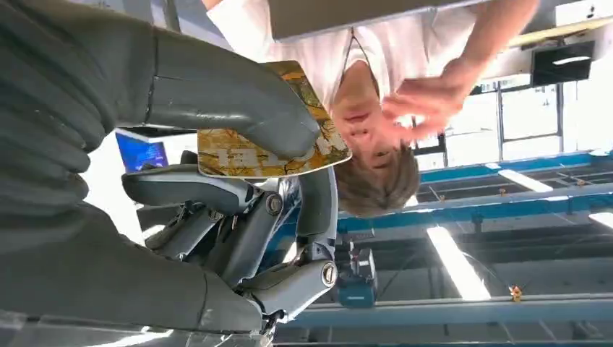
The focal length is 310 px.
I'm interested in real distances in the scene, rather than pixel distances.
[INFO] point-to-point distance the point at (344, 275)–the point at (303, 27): 2035 millimetres
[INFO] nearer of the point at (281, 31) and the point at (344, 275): the point at (281, 31)
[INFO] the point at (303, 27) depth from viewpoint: 258 millimetres
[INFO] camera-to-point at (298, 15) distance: 260 millimetres
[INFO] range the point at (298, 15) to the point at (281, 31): 19 millimetres
